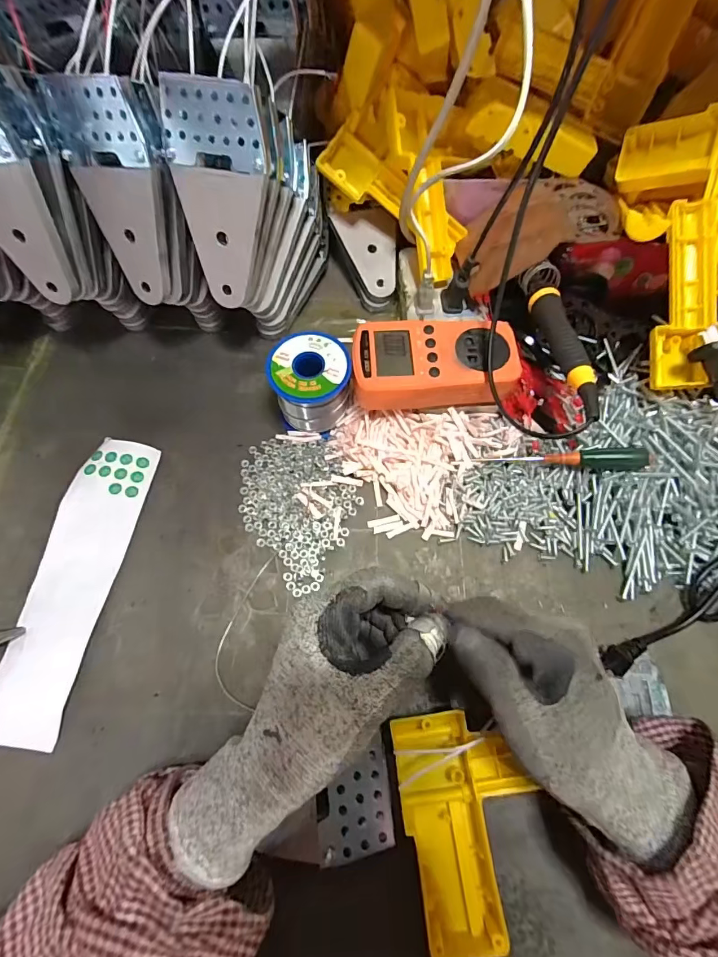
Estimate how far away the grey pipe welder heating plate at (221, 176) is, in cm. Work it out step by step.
Endpoints: (194, 74), (244, 307)
Actual span ≈ 17.1 cm
Span in pixels = sqrt((244 - 194)^2 + (307 - 74)^2) = 238 px
Focal length ≈ 430 px
Distance from the camera = focal length * actual span / span in pixels = 430 * 17.1 / 238 = 30.9 cm
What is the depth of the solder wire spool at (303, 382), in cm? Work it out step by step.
Endpoints: (310, 332), (310, 434)
Actual span ≈ 8.6 cm
Span in pixels = 434 - 332 = 102 px
Distance from the camera = focal length * actual span / span in pixels = 430 * 8.6 / 102 = 36.3 cm
